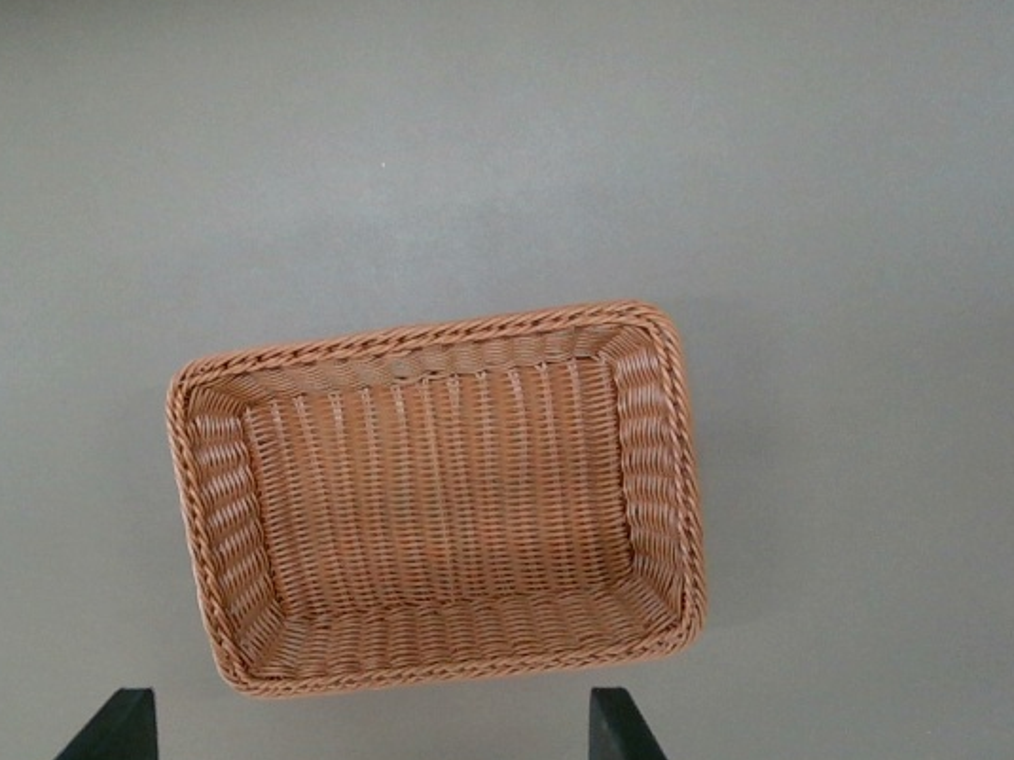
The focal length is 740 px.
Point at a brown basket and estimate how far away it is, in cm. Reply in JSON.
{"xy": [459, 499], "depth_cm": 54.8}
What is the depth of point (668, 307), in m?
0.527
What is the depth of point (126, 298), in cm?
54.3
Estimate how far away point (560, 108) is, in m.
0.512
